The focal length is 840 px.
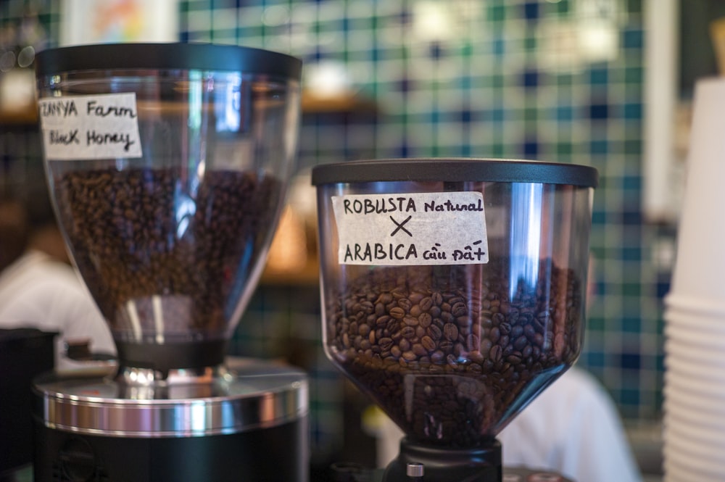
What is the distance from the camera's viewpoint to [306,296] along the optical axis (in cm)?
347

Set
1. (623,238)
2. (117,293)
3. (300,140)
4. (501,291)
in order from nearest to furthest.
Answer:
1. (501,291)
2. (117,293)
3. (623,238)
4. (300,140)

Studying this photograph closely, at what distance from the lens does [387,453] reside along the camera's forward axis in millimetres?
2137

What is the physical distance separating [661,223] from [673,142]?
0.28 meters

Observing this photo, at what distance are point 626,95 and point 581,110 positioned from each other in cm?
16

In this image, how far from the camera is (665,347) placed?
85 centimetres

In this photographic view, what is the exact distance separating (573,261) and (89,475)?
1.42ft

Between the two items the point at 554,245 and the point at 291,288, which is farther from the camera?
the point at 291,288

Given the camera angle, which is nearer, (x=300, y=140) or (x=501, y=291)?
(x=501, y=291)

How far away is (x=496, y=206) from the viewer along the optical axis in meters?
0.60

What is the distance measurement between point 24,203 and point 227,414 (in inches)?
84.3

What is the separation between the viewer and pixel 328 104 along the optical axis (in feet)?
10.2

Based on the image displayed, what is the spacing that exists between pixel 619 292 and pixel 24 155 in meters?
2.72

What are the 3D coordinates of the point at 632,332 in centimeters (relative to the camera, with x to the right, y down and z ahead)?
(95, 32, 295)

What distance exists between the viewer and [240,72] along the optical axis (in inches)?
29.4

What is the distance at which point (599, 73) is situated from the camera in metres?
2.97

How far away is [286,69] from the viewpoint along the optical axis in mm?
780

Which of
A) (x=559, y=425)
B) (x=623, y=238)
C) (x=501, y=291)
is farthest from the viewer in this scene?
(x=623, y=238)

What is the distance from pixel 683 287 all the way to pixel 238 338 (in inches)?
115

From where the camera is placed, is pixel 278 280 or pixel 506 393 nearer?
pixel 506 393

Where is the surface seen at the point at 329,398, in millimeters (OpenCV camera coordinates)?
(-134, 637, 3412)

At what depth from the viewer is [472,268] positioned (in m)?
0.60

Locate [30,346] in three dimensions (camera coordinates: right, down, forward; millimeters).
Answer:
(-329, 105, 833)
